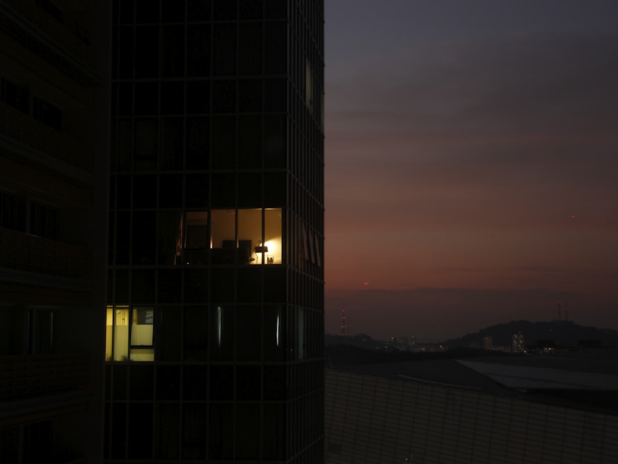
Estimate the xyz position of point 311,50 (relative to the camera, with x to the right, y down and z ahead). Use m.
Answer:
(0.13, -9.70, 48.66)

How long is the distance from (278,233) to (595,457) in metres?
47.6

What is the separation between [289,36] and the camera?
137 feet

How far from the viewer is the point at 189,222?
135 feet

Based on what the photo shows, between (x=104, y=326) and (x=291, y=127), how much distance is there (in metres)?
15.5

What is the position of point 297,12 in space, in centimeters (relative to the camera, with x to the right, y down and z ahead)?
(-56, -1073, 4460)

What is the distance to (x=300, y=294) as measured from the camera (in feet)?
145

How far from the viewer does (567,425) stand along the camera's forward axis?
78373 mm

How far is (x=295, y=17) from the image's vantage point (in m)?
43.9

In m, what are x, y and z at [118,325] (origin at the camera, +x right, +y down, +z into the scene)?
(-8.56, 4.18, 40.98)

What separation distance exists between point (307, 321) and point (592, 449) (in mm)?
40895

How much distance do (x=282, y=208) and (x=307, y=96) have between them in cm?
855

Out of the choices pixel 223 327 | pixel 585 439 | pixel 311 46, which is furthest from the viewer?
pixel 585 439

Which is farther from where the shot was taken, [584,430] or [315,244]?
[584,430]

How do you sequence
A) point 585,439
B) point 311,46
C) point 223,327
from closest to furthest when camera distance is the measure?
1. point 223,327
2. point 311,46
3. point 585,439

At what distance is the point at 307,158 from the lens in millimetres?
47066

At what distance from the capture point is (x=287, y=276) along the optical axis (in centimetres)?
4073

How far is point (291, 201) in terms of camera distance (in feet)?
138

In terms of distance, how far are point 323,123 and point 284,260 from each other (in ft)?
46.4

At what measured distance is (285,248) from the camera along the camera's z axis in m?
40.9

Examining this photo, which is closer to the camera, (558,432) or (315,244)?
(315,244)

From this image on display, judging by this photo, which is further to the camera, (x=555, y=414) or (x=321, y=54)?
(x=555, y=414)

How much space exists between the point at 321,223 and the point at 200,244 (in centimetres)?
1232
